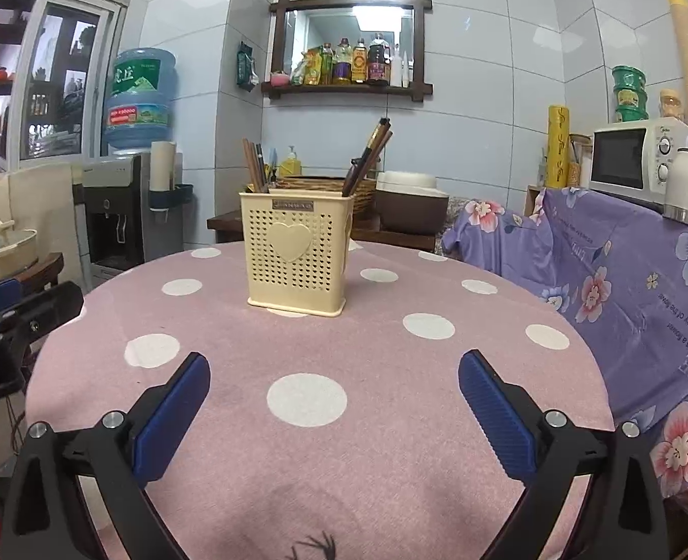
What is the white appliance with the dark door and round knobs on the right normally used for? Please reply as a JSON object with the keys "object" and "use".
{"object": "microwave oven", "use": "heating or cooking food"}
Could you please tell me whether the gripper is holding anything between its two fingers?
No, the gripper's fingers are open and nothing is held between them.
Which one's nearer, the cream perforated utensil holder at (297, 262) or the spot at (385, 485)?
The spot at (385, 485)
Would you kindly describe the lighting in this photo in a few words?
Fairly bright and even indoor lighting
